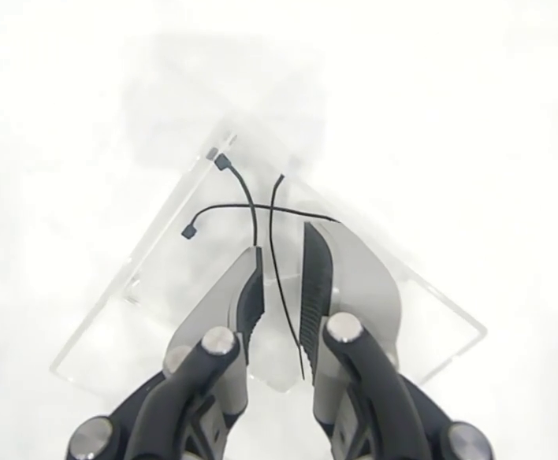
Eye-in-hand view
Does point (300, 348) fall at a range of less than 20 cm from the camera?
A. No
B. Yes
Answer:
B
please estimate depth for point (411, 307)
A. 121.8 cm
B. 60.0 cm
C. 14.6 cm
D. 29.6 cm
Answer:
C
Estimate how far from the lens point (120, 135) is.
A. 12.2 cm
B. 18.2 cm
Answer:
A
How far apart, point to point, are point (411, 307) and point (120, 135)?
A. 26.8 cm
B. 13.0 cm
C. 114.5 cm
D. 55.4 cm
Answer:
B
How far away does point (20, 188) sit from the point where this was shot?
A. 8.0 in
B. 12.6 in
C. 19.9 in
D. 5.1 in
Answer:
D
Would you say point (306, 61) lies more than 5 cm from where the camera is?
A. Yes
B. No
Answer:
A
